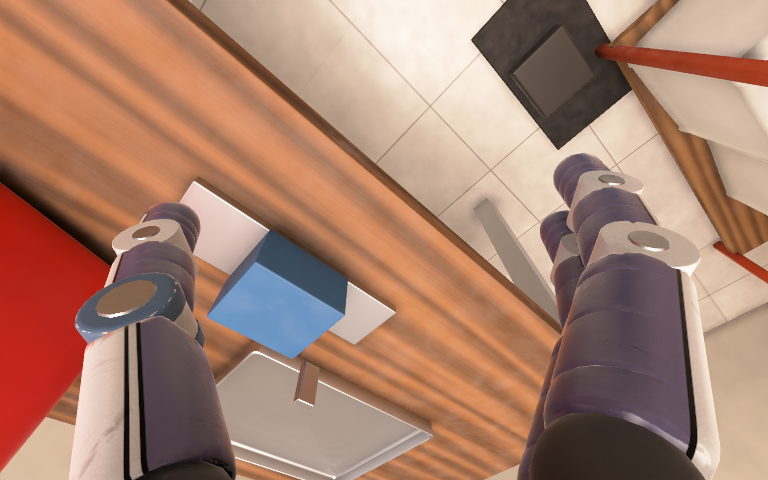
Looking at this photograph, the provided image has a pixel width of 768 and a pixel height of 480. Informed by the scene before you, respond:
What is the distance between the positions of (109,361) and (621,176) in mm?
134

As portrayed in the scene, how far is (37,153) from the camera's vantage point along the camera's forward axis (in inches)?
11.70

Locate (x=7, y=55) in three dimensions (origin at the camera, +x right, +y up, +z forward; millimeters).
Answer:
(-289, 142, 255)

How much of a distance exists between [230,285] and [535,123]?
1.025m

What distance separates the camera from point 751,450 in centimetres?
130.0

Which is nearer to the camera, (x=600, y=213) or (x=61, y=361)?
(x=600, y=213)

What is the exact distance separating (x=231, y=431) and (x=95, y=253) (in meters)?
0.372

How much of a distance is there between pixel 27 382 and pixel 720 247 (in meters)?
1.883

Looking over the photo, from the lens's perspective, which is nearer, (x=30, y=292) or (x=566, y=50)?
(x=30, y=292)

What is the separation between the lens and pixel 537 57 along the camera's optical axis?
0.886 meters

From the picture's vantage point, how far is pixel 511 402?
21.54 inches

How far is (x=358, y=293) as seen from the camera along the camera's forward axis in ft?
1.269

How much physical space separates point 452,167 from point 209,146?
2.958 ft

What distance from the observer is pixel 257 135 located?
0.295 meters

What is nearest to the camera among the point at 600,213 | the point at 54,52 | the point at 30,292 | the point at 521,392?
the point at 600,213

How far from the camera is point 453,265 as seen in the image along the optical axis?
1.259 ft

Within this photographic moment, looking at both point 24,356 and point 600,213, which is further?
point 24,356

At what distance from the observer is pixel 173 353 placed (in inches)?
2.56

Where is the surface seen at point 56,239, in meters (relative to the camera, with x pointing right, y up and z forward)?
(-0.306, 0.000, 0.311)

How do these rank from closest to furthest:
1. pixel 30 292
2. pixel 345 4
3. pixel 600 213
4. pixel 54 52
pixel 600 213, pixel 54 52, pixel 30 292, pixel 345 4

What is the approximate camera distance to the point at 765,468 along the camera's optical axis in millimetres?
1251

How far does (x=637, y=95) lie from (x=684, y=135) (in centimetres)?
20.8

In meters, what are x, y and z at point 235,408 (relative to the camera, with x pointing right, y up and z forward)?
(-0.233, -0.265, 0.523)
